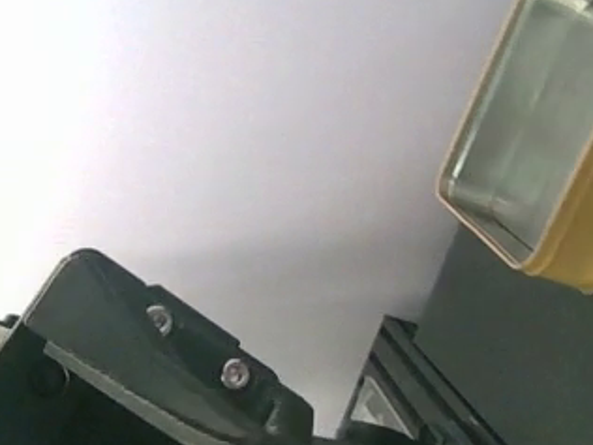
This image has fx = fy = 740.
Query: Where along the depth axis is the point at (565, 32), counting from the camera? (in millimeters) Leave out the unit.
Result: 568
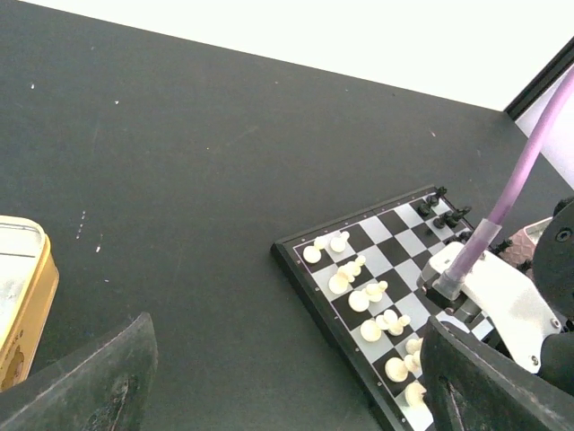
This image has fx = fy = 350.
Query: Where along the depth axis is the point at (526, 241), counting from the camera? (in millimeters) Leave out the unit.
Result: 442
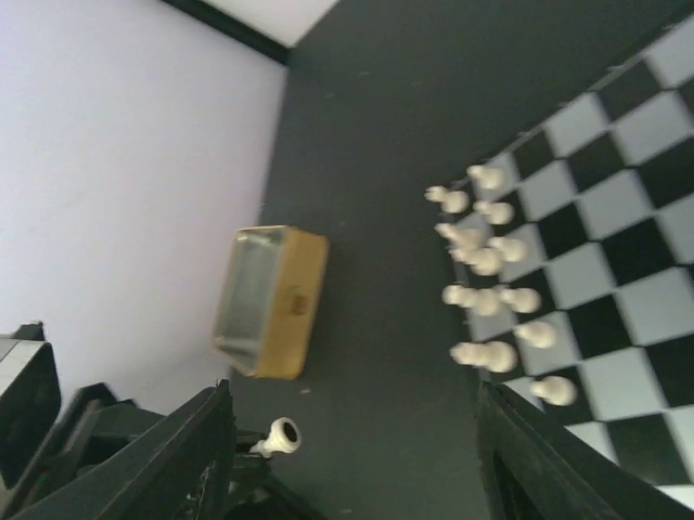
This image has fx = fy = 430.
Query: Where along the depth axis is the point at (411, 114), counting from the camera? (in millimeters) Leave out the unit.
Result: 445
